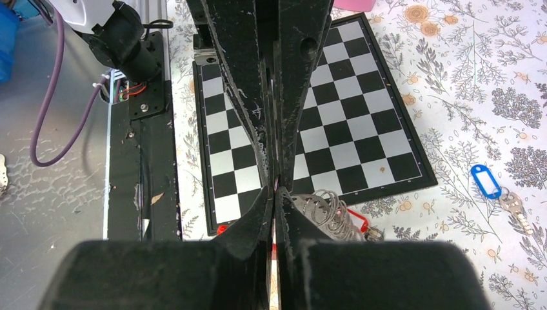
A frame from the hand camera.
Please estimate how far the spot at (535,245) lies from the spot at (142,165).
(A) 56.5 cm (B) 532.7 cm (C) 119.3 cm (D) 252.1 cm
(A)
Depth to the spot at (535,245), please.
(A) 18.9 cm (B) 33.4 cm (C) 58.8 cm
(B)
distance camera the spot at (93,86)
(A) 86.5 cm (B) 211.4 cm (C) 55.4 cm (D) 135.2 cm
(C)
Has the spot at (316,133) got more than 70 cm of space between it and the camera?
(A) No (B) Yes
(A)
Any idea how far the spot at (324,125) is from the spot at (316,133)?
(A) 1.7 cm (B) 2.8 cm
(A)
